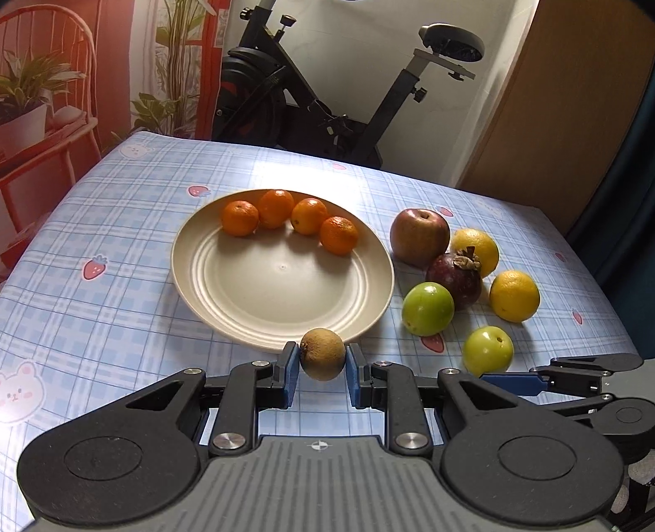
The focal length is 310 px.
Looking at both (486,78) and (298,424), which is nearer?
(298,424)

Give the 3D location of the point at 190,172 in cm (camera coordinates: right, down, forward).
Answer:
(-17.8, -12.3, 36.2)

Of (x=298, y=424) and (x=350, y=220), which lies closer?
(x=298, y=424)

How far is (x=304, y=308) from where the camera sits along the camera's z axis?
0.25 meters

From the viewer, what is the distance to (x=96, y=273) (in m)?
0.22

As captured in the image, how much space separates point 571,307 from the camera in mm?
358

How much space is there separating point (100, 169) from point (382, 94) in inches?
43.51

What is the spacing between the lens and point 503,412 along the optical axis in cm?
6.2

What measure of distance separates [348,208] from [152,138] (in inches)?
13.84

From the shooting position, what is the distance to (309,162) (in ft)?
1.50

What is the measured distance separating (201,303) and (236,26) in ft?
3.99

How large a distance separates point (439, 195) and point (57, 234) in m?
0.54

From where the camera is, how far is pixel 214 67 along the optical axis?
84.4 centimetres

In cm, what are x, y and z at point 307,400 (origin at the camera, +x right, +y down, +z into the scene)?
(-1.4, 9.3, 20.0)

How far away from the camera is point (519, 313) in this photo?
10.98 inches

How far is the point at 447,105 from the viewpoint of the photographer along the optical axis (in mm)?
1037

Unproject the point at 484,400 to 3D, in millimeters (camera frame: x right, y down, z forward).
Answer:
(46, 39, 76)

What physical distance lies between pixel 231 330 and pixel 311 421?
82 millimetres

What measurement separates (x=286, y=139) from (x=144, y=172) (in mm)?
860

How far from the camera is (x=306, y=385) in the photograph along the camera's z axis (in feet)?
0.68

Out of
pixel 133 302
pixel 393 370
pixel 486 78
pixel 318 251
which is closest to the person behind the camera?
pixel 393 370

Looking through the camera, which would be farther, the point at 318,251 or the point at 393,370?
the point at 318,251

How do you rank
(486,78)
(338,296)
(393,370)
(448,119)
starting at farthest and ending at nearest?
1. (448,119)
2. (486,78)
3. (338,296)
4. (393,370)
